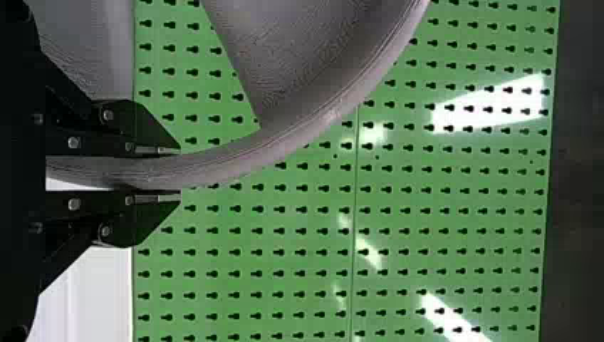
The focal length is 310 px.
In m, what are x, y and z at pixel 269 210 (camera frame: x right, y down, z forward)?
(-0.076, 0.082, 0.696)

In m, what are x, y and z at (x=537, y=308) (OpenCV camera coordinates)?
(0.594, 0.342, 0.771)

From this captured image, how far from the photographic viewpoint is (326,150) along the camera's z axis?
70.2 cm

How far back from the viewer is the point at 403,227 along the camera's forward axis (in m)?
0.73

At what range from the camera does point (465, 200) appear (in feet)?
2.43

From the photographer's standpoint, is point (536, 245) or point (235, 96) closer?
point (235, 96)

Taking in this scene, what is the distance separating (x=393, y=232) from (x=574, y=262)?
1.00 meters

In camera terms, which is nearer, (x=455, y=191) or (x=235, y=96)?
(x=235, y=96)

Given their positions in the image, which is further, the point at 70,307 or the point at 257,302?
the point at 257,302

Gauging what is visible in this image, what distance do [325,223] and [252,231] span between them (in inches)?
6.55

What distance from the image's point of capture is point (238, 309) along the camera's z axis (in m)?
0.70

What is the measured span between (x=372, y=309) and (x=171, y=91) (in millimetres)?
678

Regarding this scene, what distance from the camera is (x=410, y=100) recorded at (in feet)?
2.35

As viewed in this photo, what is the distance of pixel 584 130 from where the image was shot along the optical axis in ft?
3.82

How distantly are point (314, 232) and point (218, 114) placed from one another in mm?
341

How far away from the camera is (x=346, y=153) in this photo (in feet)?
2.32

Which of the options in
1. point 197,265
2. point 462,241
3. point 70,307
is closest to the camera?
point 70,307

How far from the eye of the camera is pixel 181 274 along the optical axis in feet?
2.24

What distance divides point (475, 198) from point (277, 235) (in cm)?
48.5

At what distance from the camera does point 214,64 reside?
67.0cm

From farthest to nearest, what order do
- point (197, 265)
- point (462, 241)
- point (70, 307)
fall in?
point (462, 241), point (197, 265), point (70, 307)

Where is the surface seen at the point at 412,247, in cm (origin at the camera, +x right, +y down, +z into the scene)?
(26.0, 17.5, 73.3)

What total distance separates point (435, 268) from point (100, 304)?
741mm
